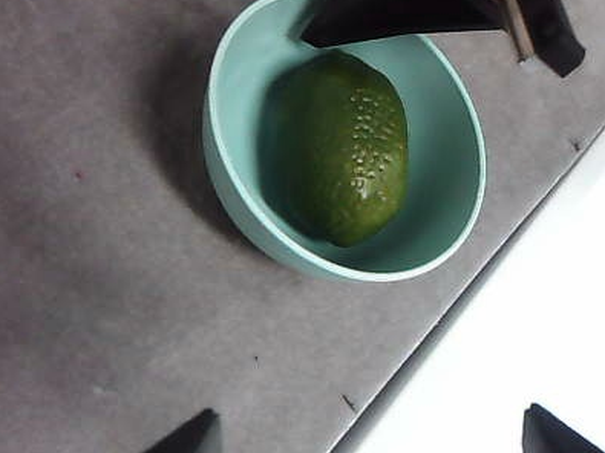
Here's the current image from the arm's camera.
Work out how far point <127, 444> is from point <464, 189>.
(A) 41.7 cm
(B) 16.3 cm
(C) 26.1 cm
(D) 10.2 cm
B
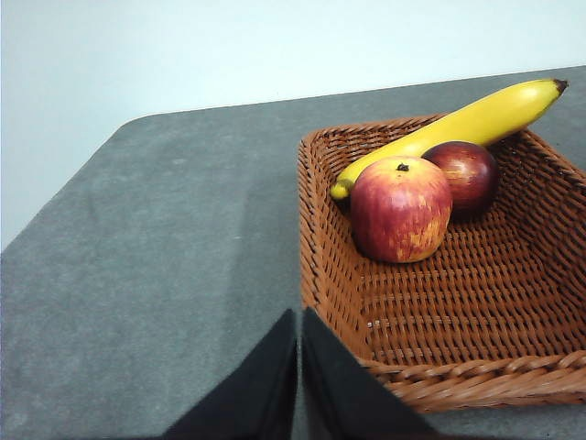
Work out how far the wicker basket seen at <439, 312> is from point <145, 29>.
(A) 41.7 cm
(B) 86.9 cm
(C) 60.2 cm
C
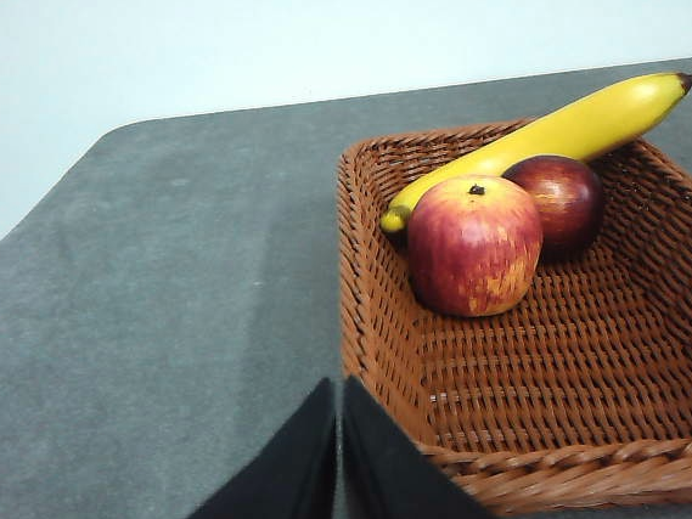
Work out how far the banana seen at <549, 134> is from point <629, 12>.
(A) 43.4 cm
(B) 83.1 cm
A
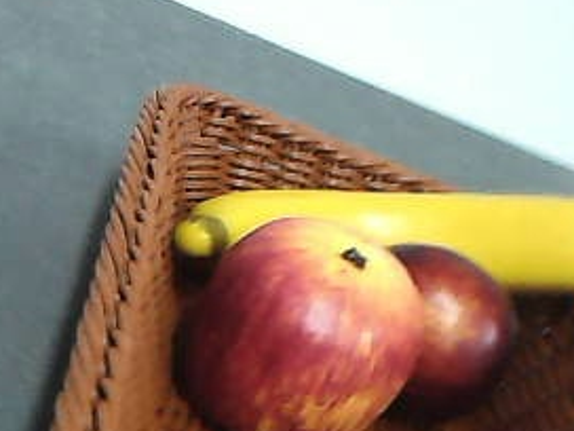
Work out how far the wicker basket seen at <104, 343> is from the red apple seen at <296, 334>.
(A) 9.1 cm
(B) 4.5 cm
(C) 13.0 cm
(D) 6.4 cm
D
